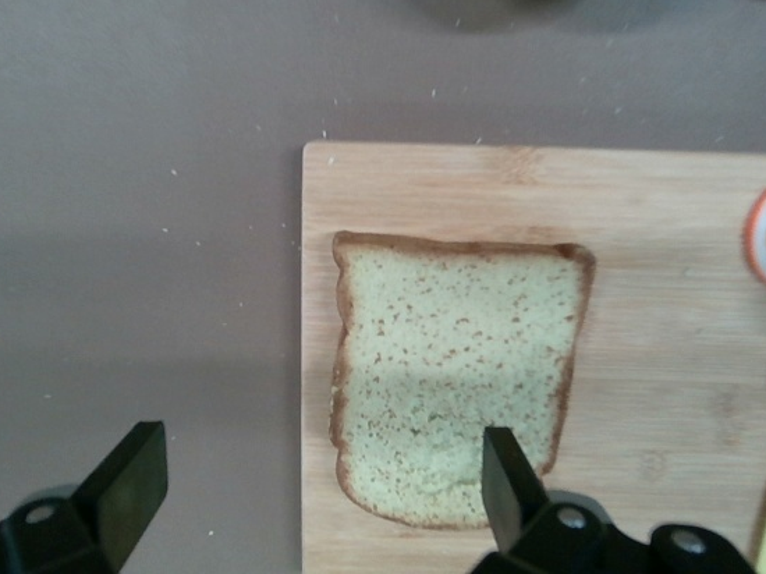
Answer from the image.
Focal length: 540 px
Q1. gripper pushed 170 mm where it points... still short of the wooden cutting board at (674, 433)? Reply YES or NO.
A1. NO.

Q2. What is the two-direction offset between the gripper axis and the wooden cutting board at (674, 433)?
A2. Right 168 mm, then down 49 mm.

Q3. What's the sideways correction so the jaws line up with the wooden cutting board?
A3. Right 168 mm.

